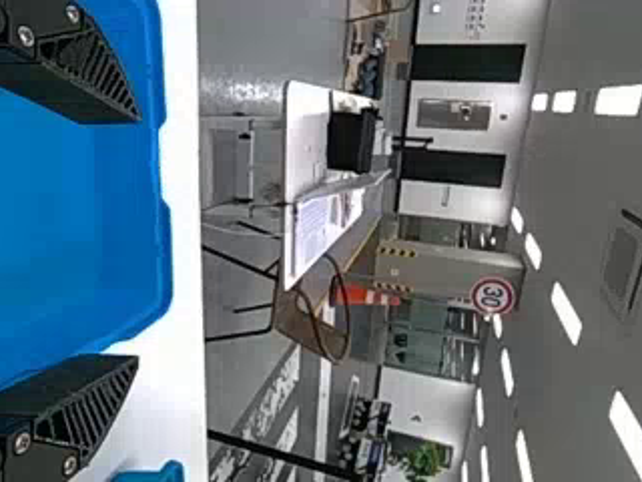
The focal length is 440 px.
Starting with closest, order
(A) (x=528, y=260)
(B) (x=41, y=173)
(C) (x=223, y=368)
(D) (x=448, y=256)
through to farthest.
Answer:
(B) (x=41, y=173) < (C) (x=223, y=368) < (A) (x=528, y=260) < (D) (x=448, y=256)

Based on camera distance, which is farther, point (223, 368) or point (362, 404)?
point (362, 404)

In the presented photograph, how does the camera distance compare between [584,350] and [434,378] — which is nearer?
[584,350]

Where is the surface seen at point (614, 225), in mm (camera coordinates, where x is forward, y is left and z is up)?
(4185, -2733, 142)

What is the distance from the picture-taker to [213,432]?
2.054 metres

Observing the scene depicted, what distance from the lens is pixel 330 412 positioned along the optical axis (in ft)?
20.480

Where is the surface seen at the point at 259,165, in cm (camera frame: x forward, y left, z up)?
(272.2, 39.0, 47.6)

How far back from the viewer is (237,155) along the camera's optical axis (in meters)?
2.398

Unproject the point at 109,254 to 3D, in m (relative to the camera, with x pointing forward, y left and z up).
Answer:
(0.454, 0.228, -0.014)

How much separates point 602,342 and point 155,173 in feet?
15.675

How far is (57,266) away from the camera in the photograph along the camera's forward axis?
1.335 ft

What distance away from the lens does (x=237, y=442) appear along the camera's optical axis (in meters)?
2.029

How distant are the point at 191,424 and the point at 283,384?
337.3 centimetres

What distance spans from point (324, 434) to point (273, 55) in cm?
509.1

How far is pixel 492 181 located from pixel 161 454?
358.78 inches

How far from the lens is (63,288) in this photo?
0.417 m

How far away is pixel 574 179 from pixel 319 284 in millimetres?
3484

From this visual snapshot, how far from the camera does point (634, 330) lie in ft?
11.811

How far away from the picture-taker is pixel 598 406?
4.076m

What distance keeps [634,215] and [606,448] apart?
201.0 cm

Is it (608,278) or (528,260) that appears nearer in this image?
(608,278)

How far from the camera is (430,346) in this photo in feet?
32.358

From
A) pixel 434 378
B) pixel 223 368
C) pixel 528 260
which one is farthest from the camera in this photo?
pixel 434 378
